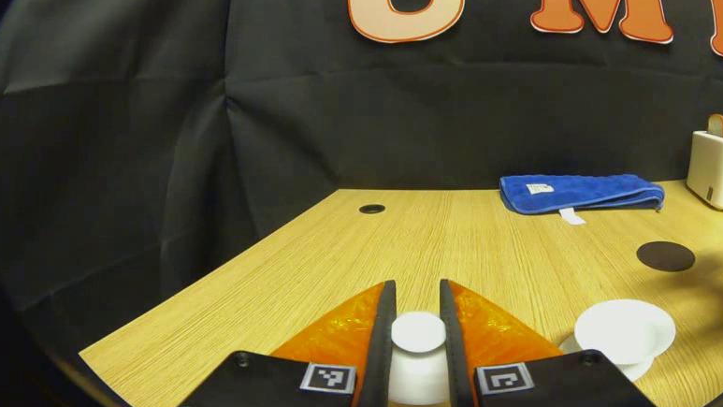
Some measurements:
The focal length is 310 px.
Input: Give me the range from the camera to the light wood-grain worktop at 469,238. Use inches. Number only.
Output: 18.3
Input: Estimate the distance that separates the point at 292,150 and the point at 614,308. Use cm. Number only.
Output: 74.6
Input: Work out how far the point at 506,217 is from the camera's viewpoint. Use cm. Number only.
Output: 51.6
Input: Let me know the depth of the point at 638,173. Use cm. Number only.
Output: 48.8
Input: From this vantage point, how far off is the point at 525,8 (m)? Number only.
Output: 0.427
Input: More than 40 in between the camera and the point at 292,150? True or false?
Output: False
